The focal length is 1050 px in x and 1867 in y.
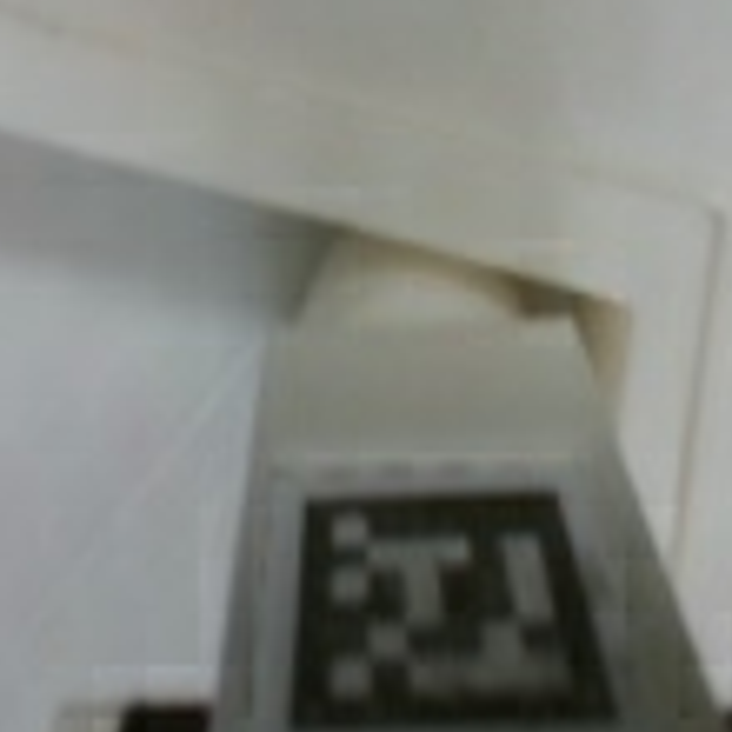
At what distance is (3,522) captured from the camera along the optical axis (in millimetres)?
141

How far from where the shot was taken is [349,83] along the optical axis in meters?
0.104

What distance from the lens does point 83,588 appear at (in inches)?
5.61

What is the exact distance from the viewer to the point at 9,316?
0.136 metres

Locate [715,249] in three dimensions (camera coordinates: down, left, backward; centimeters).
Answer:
(-0.7, -3.5, -10.5)

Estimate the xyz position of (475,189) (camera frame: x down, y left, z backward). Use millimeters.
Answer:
(-10, -11, -105)

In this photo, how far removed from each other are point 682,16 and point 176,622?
80 mm

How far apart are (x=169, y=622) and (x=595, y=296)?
0.213ft

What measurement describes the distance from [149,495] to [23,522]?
17 mm

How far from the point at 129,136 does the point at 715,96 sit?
58 millimetres

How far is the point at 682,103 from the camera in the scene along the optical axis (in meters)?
0.103

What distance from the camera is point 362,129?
0.342ft

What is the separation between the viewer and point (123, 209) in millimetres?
134

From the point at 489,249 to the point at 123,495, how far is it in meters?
0.059

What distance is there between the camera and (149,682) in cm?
14.5

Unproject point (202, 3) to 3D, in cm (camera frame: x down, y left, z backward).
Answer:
(-2.0, 1.6, -10.3)

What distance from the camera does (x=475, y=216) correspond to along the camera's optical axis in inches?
4.15

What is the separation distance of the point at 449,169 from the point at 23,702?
77 mm
